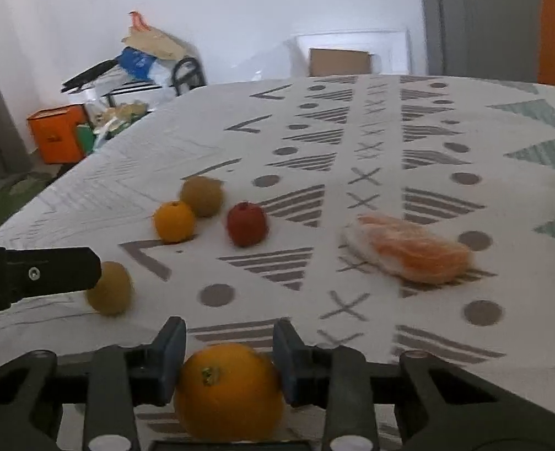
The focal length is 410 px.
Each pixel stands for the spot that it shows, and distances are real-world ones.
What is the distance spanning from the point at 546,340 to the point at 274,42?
171.7cm

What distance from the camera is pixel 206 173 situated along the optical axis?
0.303 m

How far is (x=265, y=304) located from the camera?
0.633ft

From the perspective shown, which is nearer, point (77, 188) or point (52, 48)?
point (77, 188)

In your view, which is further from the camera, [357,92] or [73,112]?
[73,112]

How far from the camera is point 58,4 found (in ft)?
5.899

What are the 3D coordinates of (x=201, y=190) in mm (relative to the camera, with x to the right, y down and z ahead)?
(-47, -22, 251)

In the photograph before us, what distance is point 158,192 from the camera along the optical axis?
295 mm

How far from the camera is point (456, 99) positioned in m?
0.344

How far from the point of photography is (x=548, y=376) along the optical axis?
13.1 cm

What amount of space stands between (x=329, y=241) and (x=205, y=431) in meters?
0.138

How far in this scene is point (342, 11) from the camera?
1.468 meters

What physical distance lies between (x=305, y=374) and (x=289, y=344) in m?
0.014

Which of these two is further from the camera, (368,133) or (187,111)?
(187,111)

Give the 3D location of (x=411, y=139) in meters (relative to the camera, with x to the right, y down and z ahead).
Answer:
(0.100, -0.063, 0.289)

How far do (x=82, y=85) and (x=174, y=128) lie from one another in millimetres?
1684

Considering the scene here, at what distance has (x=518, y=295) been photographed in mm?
166
